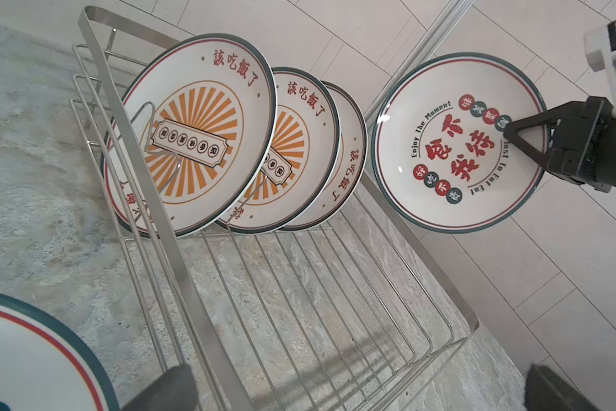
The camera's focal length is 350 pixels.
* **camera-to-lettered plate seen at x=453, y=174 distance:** 41.4 centimeters.
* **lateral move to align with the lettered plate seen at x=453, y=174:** 11.8 centimeters right.
